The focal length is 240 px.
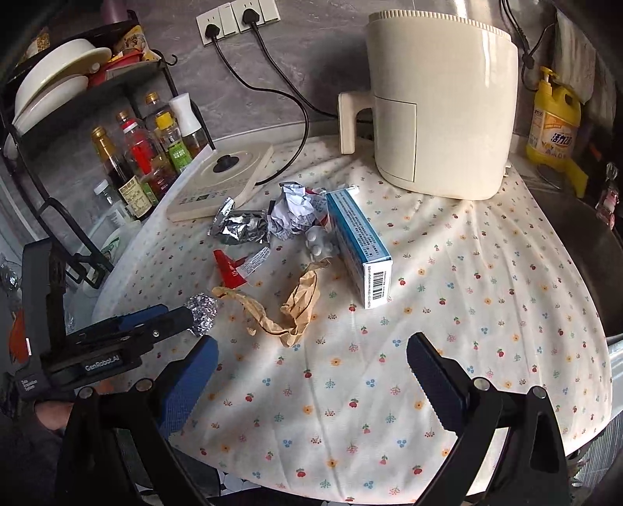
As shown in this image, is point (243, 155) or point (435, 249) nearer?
point (435, 249)

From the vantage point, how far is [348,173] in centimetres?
34.9

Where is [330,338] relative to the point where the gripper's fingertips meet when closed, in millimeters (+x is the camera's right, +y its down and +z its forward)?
(16, 26, 74)

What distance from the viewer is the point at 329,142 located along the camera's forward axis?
0.423m

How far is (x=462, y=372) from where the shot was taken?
7.0cm

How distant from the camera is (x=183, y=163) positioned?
1.467ft

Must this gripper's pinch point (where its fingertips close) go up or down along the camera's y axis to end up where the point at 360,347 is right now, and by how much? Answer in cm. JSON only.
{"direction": "down", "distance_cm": 3.2}

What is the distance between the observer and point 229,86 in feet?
1.309

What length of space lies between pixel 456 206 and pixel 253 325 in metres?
0.288

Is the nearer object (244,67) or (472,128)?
(472,128)

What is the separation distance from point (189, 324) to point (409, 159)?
0.303m

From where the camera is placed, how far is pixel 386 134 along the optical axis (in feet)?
0.873

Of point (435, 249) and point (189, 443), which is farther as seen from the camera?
point (435, 249)

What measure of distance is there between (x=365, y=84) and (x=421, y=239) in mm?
358

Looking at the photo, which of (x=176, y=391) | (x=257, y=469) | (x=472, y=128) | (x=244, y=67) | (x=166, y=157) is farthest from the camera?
(x=166, y=157)

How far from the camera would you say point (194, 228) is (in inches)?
13.79

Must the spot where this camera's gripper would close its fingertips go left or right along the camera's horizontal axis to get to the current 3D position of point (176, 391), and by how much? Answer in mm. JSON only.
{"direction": "left", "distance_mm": 49}

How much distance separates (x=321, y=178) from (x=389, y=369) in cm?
30.2

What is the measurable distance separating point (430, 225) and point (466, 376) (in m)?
0.229

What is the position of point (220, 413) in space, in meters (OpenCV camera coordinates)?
(-0.080, 0.128, 0.171)

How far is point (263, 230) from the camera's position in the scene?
0.945 feet

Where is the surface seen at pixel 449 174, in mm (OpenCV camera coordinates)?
(177, -119, 254)

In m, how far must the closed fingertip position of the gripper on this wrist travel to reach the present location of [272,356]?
0.092

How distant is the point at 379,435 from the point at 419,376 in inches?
3.75

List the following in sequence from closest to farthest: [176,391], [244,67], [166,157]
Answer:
[176,391] < [244,67] < [166,157]

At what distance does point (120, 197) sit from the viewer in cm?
38.7

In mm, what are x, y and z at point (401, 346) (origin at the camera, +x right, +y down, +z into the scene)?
(77, 68, 186)
